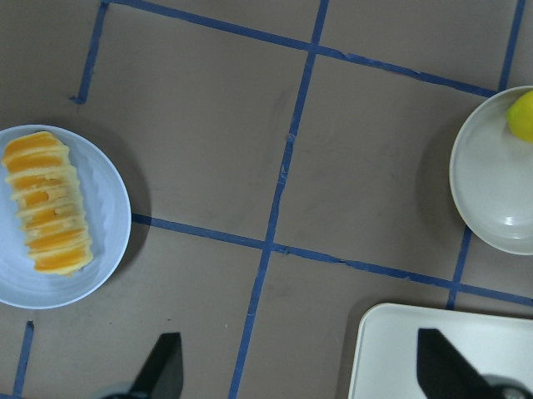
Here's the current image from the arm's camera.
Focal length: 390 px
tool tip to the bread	0.35 m
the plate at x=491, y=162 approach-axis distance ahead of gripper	0.32 m
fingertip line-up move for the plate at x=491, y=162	0.26 m right, 0.07 m up
